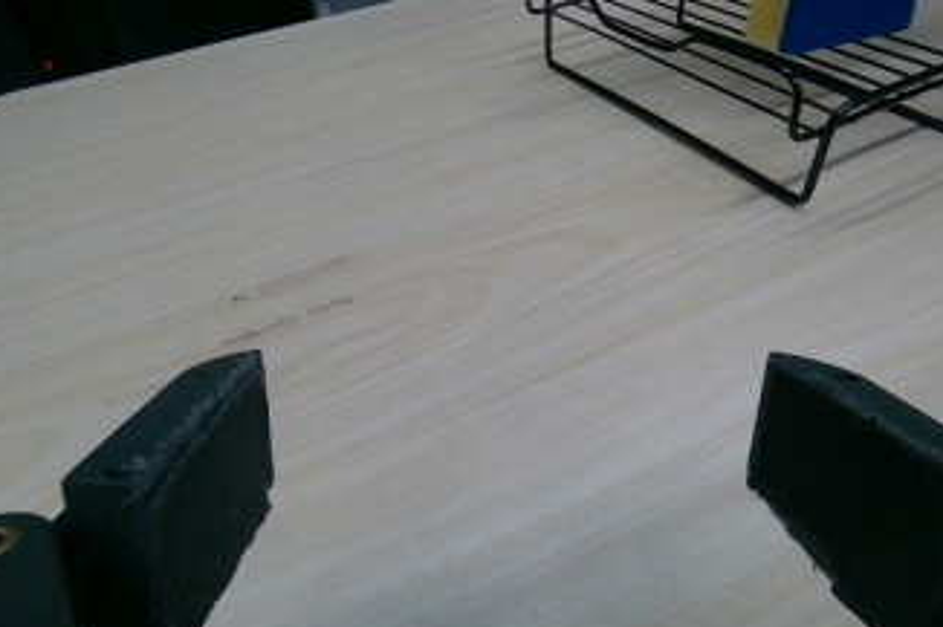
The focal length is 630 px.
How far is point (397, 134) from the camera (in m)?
0.349
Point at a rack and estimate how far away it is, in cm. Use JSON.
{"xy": [817, 91], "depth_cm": 34.2}
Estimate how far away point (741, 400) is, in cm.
20.5
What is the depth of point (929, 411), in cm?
19.6
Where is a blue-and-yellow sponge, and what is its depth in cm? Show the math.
Pixel: (788, 27)
Edges: (747, 27), (906, 27)
Apparent size = 906 − 747 = 159 px
True size ≈ 7.5 cm
Depth = focal length × true size / apparent size = 630 × 7.5 / 159 = 29.7 cm
